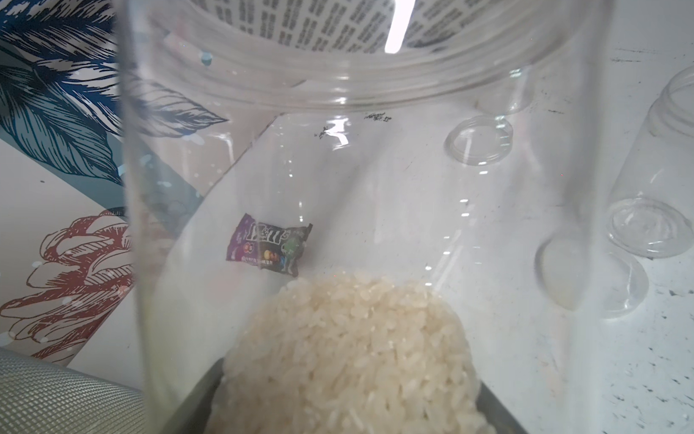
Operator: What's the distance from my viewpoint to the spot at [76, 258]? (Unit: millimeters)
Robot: Looking through the camera, the spot at [76, 258] is about 402mm away.
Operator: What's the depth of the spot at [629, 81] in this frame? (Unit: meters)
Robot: From the viewpoint of this photo, the spot at [629, 81] is 0.318m away.
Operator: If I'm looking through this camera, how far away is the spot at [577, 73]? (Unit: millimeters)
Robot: The estimated depth of the spot at [577, 73] from the camera is 350mm.
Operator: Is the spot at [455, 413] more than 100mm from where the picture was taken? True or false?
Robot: false
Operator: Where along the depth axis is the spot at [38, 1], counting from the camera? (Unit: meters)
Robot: The estimated depth of the spot at [38, 1] from the camera is 0.318m.
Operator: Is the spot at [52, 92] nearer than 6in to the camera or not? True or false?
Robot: false
